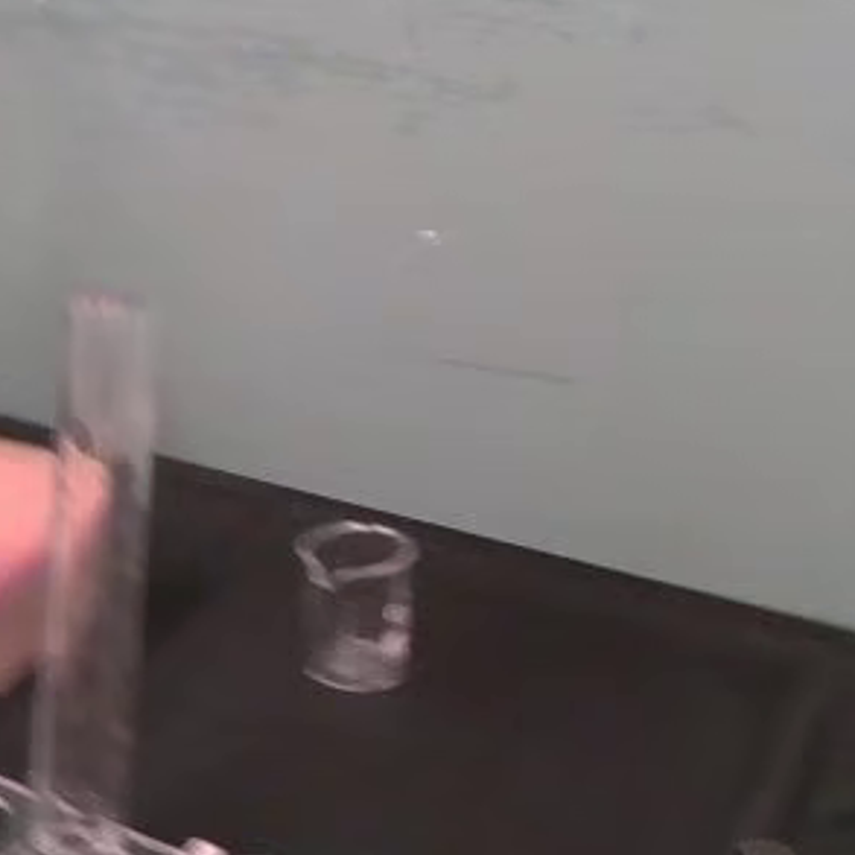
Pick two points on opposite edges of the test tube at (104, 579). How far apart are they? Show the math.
Physical size ≈ 1.7 cm
Edge pixels: (51, 575), (144, 583)
Size in pixels = √((144 - 51)² + (583 - 575)²) = 93 px
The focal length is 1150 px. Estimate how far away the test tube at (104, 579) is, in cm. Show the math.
Depth = focal length × physical size / size in pixels = 1150 × 1.7 / 93 = 21.0 cm
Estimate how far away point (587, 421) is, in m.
0.788
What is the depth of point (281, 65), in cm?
77.9
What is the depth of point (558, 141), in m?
0.720
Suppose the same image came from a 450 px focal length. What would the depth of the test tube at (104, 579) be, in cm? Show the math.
Depth = focal length × physical size / size in pixels = 450 × 1.7 / 93 = 8.2 cm
